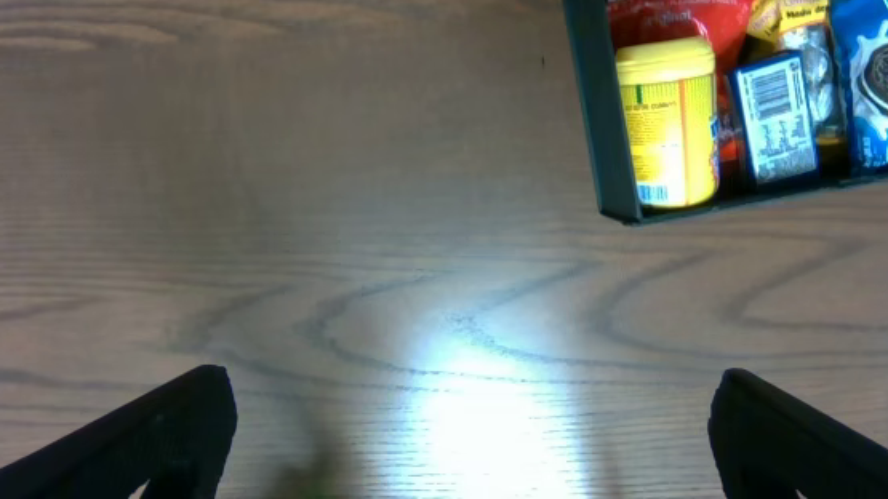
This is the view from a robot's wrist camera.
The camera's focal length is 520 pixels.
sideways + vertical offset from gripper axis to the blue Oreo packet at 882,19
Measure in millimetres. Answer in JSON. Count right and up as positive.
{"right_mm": 226, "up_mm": 42}
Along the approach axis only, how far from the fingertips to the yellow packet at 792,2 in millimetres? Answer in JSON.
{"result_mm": 257}
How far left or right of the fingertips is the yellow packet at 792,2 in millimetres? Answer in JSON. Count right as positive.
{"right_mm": 192}
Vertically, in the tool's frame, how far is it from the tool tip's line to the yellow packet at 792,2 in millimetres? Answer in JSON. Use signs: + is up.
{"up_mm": 49}
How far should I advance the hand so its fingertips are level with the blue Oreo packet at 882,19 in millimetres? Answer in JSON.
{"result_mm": 227}
